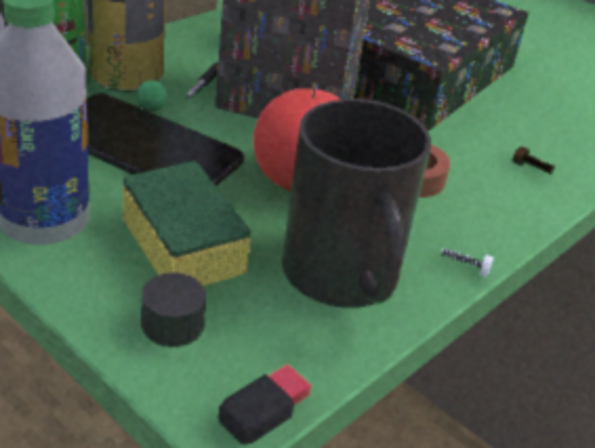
Checking: how far is the sponge seen at (186, 224) from point (78, 32)? [centimeters] A rough figure will do.
25 cm
Point (322, 215): more than 100 cm from the lens or not? Write 1 for yes and 0 for no.
0
I wonder if point (114, 234) is further away from the camera than point (404, 68). Write 1 for yes and 0 for no.
0
